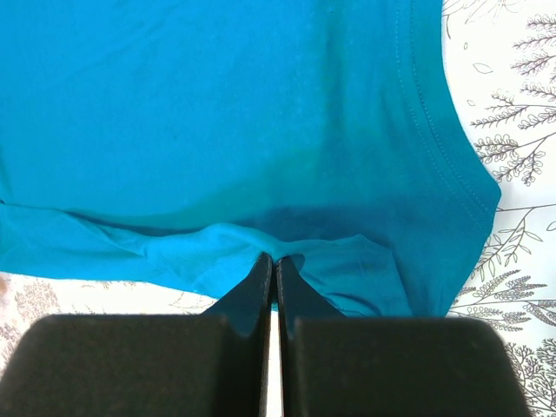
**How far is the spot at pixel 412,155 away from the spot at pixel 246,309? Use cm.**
about 15.9 centimetres

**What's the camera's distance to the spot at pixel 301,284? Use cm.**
about 10.3 centimetres

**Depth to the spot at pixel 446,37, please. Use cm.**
about 18.2 centimetres

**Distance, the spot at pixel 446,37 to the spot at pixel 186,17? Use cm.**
about 19.1 centimetres

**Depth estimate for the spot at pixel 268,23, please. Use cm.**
about 23.1 centimetres

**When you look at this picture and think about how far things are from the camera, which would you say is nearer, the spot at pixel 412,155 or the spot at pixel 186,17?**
the spot at pixel 412,155

